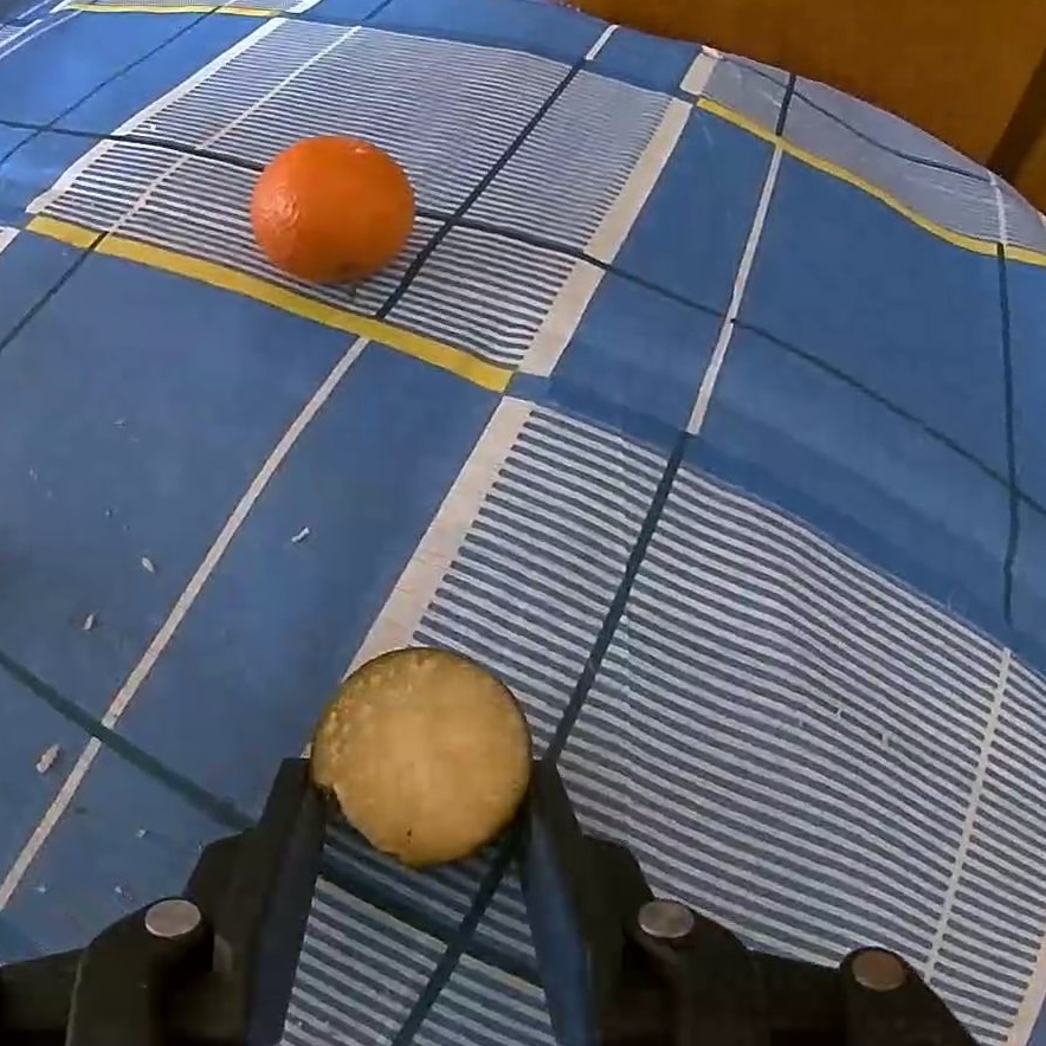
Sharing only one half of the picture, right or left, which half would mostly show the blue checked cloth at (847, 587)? Right.
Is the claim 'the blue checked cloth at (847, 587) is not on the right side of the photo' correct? No.
